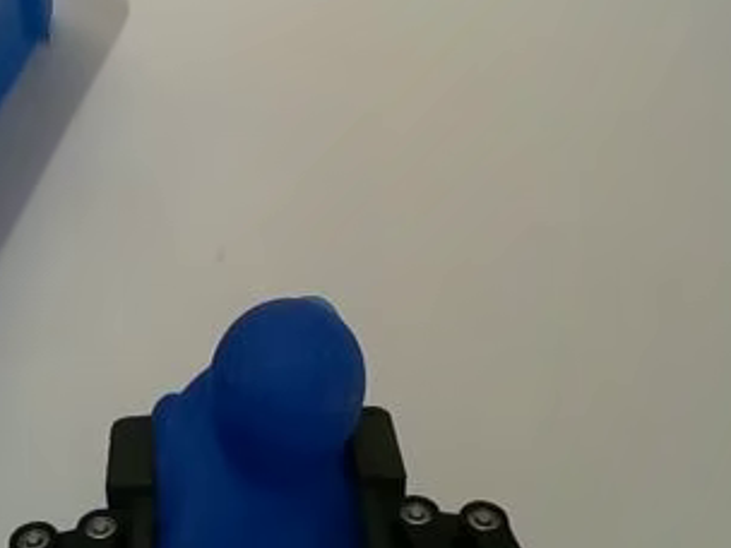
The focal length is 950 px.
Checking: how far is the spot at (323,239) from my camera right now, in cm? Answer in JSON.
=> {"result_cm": 25.2}
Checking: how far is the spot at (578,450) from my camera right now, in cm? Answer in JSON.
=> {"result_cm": 23.6}
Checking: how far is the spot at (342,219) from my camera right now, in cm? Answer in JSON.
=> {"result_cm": 25.6}
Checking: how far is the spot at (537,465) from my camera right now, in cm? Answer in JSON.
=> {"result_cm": 23.1}
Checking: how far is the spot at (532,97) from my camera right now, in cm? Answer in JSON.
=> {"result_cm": 29.3}
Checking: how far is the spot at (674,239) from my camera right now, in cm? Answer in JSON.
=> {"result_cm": 27.5}
